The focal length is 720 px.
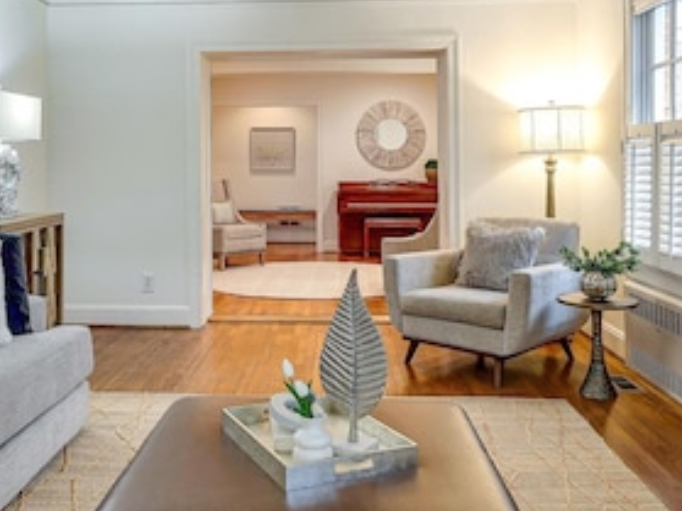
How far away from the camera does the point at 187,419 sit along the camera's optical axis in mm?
2221

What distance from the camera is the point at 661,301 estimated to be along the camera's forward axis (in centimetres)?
378

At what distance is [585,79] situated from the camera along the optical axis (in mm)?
4795

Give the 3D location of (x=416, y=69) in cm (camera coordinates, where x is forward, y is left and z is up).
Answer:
(917, -96, 243)

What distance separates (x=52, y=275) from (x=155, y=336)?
3.85 ft

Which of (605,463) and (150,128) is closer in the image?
(605,463)

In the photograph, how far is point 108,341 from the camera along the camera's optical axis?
477 centimetres

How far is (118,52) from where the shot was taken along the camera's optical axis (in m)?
4.92

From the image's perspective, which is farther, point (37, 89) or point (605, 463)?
point (37, 89)

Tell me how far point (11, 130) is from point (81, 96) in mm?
1425

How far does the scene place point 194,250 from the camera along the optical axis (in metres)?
5.07

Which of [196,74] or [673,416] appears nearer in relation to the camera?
[673,416]

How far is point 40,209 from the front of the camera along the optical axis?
16.1 feet

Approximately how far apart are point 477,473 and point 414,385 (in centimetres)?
207

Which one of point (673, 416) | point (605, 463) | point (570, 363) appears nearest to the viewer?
point (605, 463)

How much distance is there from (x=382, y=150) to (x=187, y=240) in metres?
5.12

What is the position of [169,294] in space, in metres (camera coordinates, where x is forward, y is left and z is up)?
(5.15, 1.24, -0.26)

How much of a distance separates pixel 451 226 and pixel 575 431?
2.02 meters

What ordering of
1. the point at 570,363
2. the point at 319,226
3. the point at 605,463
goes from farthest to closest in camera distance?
the point at 319,226
the point at 570,363
the point at 605,463

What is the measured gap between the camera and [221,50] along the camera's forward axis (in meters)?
4.94

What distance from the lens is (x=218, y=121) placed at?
1005 centimetres

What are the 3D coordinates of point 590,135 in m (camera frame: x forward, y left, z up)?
(4.70, -1.59, 0.79)

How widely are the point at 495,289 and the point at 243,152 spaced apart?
6572 mm
